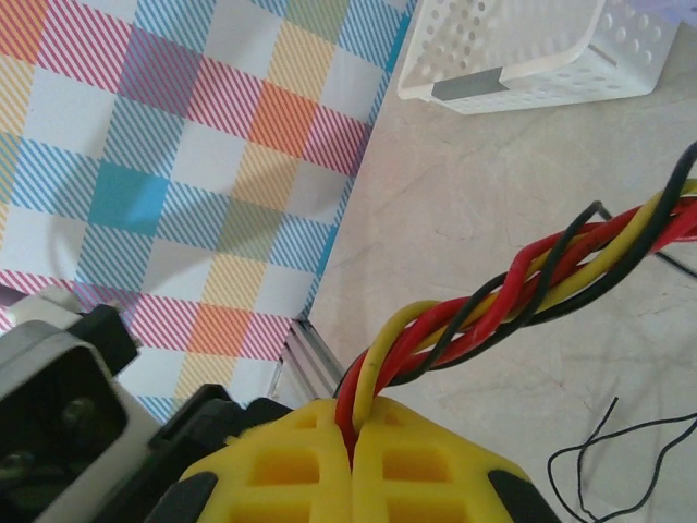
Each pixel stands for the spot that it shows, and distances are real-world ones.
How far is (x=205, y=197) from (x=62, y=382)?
0.543 meters

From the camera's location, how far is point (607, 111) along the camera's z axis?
1.012 ft

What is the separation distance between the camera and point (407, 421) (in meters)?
0.079

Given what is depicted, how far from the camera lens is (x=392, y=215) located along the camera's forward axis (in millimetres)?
537

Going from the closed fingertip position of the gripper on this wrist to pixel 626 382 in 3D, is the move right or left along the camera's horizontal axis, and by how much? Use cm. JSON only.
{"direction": "right", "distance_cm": 17.2}

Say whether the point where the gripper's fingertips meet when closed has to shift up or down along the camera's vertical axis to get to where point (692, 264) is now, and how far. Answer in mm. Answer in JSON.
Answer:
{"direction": "up", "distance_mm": 34}

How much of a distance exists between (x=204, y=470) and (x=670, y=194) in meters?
0.093

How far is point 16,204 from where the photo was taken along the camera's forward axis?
54.4 cm

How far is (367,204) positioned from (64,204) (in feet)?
1.332

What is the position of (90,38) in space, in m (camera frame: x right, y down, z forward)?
(-0.311, -0.276, 0.521)

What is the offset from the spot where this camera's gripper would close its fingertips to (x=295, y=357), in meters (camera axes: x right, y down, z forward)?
(-0.080, 0.120, 0.609)

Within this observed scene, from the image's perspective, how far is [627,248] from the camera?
7.8 cm

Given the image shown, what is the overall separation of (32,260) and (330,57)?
50.7cm

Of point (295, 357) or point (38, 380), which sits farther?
point (295, 357)

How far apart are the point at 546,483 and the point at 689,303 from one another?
0.488 feet

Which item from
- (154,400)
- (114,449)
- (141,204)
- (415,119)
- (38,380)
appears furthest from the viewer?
(154,400)

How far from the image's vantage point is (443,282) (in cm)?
42.6

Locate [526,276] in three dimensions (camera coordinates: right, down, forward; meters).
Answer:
(0.035, 0.002, 0.081)

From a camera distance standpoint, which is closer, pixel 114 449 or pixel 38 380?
pixel 38 380

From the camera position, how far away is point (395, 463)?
2.78 inches

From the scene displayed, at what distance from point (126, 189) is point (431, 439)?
2.022 ft

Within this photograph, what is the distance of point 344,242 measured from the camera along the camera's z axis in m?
0.636

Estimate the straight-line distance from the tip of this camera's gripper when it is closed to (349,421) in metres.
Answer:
0.015

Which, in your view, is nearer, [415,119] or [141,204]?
[415,119]

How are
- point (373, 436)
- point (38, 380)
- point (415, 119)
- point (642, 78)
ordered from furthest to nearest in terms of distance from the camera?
point (415, 119) → point (642, 78) → point (38, 380) → point (373, 436)

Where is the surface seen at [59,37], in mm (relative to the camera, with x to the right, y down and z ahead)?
(-341, -271, 510)

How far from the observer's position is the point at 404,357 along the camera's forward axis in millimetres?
79
